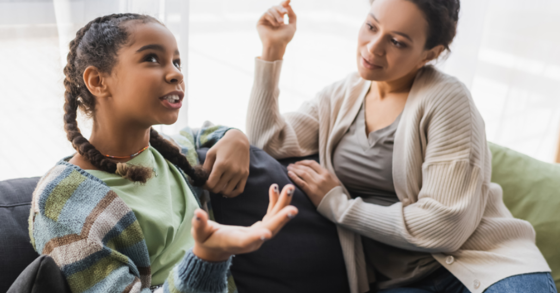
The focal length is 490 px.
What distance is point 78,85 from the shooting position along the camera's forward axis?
100 centimetres

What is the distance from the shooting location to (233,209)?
1282 mm

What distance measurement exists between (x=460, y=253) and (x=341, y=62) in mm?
997

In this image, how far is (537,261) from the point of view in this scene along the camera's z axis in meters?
1.30

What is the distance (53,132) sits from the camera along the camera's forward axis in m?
1.55

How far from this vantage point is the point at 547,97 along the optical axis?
2.66 metres

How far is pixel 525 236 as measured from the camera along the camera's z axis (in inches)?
54.4

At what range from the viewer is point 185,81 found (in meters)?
1.71

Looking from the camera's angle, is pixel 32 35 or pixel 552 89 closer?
pixel 32 35

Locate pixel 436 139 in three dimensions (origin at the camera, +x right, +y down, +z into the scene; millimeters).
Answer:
(405, -17, 1275)

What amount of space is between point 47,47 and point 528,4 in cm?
217

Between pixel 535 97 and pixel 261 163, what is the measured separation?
6.31ft

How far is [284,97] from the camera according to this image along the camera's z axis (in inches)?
78.6

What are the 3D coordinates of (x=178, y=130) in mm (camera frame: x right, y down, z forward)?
(-366, -57, 1734)

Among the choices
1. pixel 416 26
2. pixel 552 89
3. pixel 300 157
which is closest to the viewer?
pixel 416 26

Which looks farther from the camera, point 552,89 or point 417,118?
point 552,89

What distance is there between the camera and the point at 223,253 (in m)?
0.73

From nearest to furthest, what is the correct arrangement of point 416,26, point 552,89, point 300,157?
point 416,26 → point 300,157 → point 552,89

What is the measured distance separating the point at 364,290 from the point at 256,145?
52cm

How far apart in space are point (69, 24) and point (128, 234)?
0.82 meters

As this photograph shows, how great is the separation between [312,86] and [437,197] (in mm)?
884

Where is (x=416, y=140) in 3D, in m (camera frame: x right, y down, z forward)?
(0.36, -0.02, 1.30)

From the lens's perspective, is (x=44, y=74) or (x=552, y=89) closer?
(x=44, y=74)
